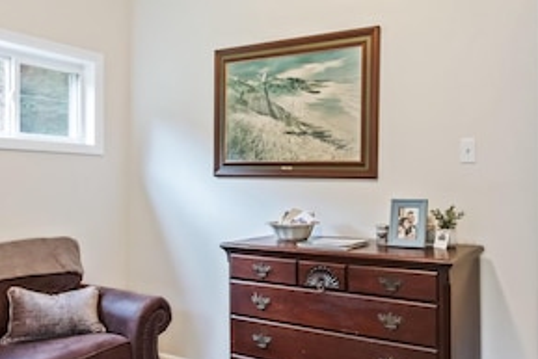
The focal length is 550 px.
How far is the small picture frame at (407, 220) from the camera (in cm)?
249.4
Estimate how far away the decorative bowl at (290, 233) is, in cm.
271.5
